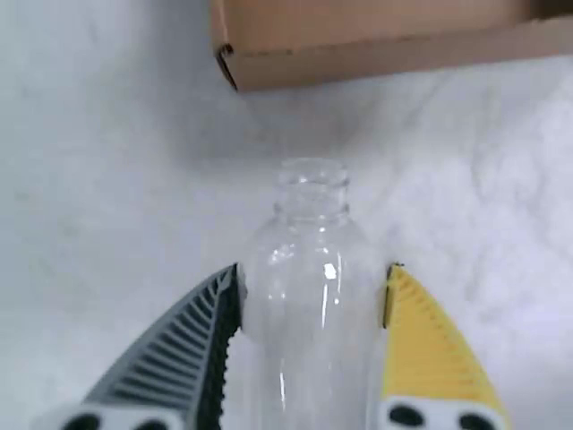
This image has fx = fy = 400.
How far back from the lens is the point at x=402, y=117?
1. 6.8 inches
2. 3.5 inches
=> 1
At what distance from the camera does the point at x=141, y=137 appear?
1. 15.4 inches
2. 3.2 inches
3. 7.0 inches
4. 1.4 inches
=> 3
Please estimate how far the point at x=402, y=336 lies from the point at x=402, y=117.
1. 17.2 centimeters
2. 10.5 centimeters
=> 2
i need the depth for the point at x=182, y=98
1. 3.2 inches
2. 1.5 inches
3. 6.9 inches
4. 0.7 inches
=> 3
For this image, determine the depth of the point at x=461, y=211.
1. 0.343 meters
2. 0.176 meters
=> 2
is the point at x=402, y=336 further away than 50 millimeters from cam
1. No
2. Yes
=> 2
